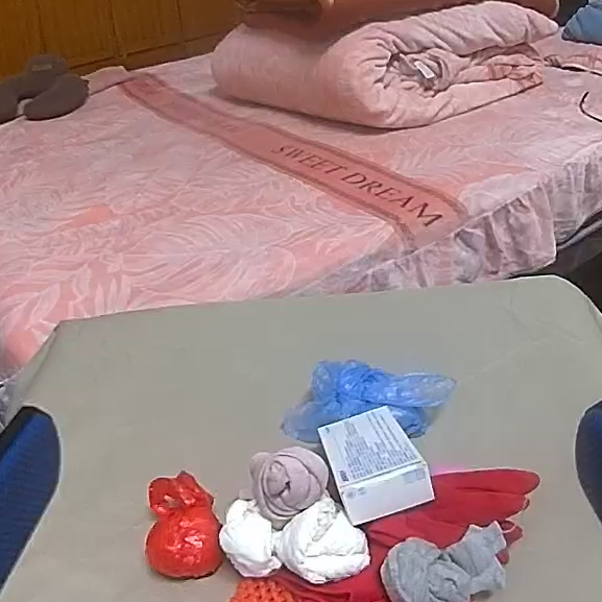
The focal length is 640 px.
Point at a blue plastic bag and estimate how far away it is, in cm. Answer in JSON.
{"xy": [365, 391], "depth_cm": 49.8}
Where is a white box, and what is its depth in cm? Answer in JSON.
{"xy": [376, 454], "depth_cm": 39.6}
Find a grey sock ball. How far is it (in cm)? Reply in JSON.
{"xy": [438, 574], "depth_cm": 32.2}
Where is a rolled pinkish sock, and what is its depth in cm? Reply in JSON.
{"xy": [287, 480], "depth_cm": 35.0}
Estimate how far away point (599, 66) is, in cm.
163.5
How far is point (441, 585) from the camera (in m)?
0.32
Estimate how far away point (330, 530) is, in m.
0.35
